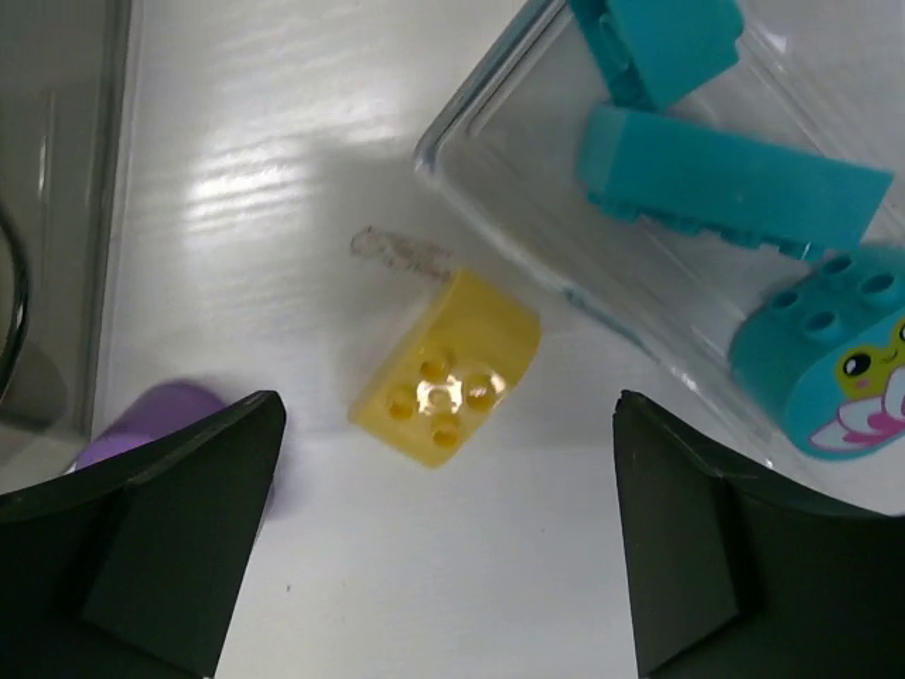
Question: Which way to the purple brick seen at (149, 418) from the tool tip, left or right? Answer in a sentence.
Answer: Relative to the gripper, the purple brick seen at (149, 418) is on the left.

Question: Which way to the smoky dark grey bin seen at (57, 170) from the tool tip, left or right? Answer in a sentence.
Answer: Relative to the gripper, the smoky dark grey bin seen at (57, 170) is on the left.

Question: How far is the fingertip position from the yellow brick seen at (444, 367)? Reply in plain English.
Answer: Straight-line range from the fingertips to the yellow brick seen at (444, 367): 14 millimetres.

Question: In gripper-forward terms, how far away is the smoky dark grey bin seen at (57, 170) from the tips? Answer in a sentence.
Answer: The axial distance from the jaws to the smoky dark grey bin seen at (57, 170) is 54 millimetres.

